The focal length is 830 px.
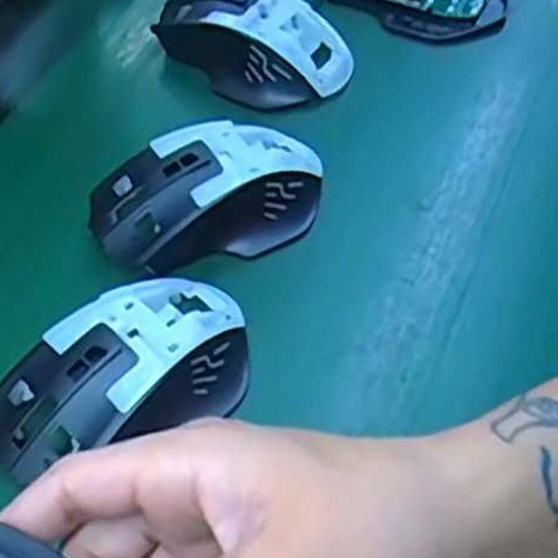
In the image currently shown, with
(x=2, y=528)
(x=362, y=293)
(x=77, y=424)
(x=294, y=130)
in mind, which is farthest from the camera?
(x=294, y=130)

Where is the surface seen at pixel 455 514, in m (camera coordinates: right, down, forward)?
(0.046, 0.062, 0.221)

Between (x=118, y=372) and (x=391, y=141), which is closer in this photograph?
(x=118, y=372)

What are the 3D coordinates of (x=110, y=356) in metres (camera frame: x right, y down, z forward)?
(-0.065, 0.030, 0.317)

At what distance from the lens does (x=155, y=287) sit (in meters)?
0.359

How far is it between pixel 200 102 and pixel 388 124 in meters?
0.105

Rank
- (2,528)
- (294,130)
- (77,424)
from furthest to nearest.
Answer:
1. (294,130)
2. (77,424)
3. (2,528)

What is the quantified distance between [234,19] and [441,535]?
314 mm

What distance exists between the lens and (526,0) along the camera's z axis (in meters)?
0.504

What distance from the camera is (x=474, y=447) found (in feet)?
0.787

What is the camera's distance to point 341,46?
47.0 cm

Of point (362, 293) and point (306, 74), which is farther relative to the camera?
point (306, 74)

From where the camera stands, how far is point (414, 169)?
0.423 metres

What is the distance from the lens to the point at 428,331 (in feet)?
1.203

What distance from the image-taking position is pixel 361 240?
1.314ft

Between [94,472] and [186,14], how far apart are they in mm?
310

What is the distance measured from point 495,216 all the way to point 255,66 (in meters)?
0.148

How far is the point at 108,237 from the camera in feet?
1.247

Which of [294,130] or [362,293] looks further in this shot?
[294,130]

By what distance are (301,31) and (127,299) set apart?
0.649 feet

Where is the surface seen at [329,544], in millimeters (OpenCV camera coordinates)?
(12, 65, 202)

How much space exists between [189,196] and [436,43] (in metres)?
0.202

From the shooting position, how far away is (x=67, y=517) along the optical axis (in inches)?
9.23
